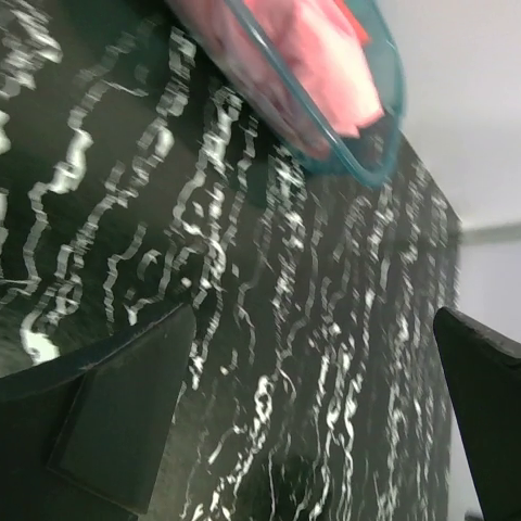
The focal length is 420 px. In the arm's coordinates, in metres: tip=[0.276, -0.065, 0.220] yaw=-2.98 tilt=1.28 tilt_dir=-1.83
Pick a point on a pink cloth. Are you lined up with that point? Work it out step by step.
Pink cloth: pixel (323, 76)
Going straight down, the gripper lands at: (47, 330)
Gap right in the picture ≈ 0.160 m
Gap up in the picture ≈ 0.236 m
Picture right, in the arm's axes = (cos(yaw), sin(yaw)) = (cos(-2.98), sin(-2.98)) = (-0.987, -0.161)
Picture up, in the arm's axes = (-sin(yaw), cos(yaw)) = (0.161, -0.987)
Move = gap right · picture right + gap up · picture up = 0.160 · (-0.987, -0.161) + 0.236 · (0.161, -0.987) = (-0.120, -0.259) m
Goal = tip + move = (0.276, -0.065) + (-0.120, -0.259) = (0.156, -0.324) m
Distance to move = √((-0.120)² + (-0.259)²) = 0.285 m
Lined up (within 0.02 m)? 0.285 ≥ 0.02, so no
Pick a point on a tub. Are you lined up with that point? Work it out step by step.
Tub: pixel (375, 152)
Going straight down, the gripper lands at: (47, 330)
Gap right in the picture ≈ 0.320 m
Gap up in the picture ≈ 0.236 m
Picture right, in the arm's axes = (cos(yaw), sin(yaw)) = (cos(-2.98), sin(-2.98)) = (-0.987, -0.161)
Picture up, in the arm's axes = (-sin(yaw), cos(yaw)) = (0.161, -0.987)
Move = gap right · picture right + gap up · picture up = 0.320 · (-0.987, -0.161) + 0.236 · (0.161, -0.987) = (-0.278, -0.284) m
Goal = tip + move = (0.276, -0.065) + (-0.278, -0.284) = (-0.002, -0.349) m
Distance to move = √((-0.278)² + (-0.284)²) = 0.397 m
Lined up (within 0.02 m)? 0.397 ≥ 0.02, so no
